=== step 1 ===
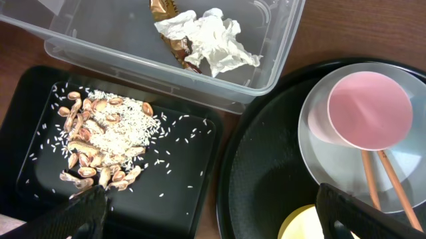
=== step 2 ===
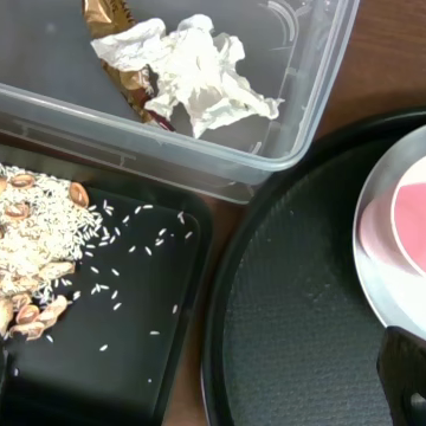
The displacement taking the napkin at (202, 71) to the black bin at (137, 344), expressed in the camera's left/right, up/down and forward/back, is 4.7 cm left, 19.6 cm down and 1.5 cm forward.
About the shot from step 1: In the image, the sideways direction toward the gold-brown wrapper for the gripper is left.
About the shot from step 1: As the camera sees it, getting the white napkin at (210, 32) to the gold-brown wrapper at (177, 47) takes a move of 4.3 cm left, 1.3 cm down and 1.7 cm forward.
